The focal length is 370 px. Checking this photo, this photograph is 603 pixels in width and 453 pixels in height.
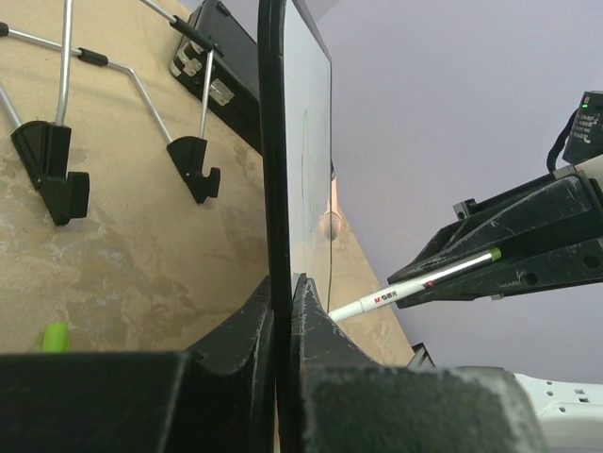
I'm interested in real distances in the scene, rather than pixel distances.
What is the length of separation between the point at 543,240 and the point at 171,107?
0.403 m

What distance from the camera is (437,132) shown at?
2.278 feet

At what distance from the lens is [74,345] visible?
0.723 ft

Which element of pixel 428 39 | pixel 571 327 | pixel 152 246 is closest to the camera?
pixel 152 246

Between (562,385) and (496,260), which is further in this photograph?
(562,385)

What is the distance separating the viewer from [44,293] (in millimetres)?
221

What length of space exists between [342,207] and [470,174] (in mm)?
259

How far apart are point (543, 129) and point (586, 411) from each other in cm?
44.4

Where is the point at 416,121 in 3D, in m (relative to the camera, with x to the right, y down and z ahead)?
(0.212, -0.210, 0.712)

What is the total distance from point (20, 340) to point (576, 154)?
38.6 cm

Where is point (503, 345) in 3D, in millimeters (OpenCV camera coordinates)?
(351, 208, 651)

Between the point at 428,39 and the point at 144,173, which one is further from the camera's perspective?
the point at 428,39

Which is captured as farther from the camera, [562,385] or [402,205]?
[402,205]

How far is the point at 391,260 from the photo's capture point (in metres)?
0.741

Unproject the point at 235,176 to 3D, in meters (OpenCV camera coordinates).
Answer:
(-0.094, -0.068, 0.476)

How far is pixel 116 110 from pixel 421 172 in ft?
1.775

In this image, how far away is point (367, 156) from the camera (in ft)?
2.493

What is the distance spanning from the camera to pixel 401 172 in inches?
28.68

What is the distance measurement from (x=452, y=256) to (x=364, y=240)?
53.1 centimetres

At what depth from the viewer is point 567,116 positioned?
0.596m

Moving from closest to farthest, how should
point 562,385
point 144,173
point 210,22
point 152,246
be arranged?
point 152,246, point 144,173, point 562,385, point 210,22

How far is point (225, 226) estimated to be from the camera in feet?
1.331

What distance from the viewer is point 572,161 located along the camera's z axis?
0.906 ft
